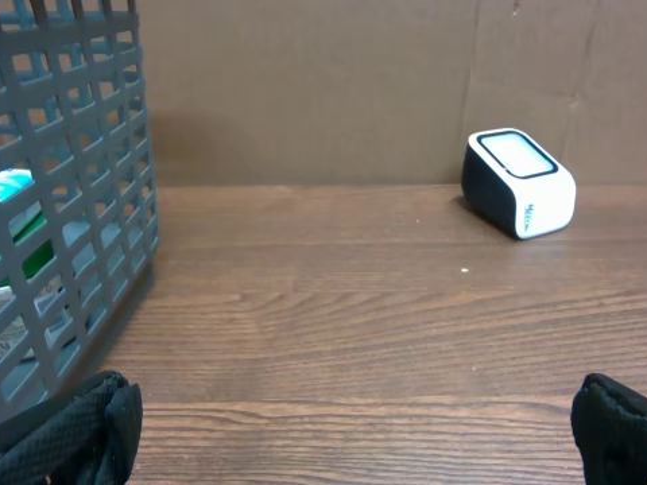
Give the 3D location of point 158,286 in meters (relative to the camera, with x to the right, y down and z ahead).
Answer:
(-0.156, 0.042, 0.422)

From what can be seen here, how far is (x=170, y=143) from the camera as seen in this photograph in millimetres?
616

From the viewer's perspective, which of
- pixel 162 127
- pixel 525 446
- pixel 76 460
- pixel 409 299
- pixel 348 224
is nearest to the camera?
pixel 76 460

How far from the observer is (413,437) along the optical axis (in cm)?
27.4

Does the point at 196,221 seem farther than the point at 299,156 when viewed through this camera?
No

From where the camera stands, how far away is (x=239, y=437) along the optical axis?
0.28 meters

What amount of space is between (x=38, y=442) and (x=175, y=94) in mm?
581

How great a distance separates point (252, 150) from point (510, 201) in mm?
347

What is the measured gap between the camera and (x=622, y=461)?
0.08 m

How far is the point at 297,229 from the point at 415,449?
0.30 m

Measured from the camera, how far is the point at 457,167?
61.5 centimetres

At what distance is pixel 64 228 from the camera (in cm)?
28.2

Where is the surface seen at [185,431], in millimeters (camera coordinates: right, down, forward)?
(-88, 122, 284)

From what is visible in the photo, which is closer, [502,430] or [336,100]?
[502,430]

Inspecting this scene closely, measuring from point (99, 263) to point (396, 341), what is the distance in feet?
0.74

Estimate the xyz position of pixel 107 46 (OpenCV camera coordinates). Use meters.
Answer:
(-0.142, -0.129, 0.293)

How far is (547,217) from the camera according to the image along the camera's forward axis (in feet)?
1.56

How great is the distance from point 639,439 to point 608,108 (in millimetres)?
629

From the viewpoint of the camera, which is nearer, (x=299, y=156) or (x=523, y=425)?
(x=523, y=425)

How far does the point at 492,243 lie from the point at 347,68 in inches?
11.17

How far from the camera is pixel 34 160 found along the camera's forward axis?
0.23 meters

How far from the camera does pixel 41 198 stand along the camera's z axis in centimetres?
23.3

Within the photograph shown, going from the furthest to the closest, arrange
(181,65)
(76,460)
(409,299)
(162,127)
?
(162,127), (181,65), (409,299), (76,460)
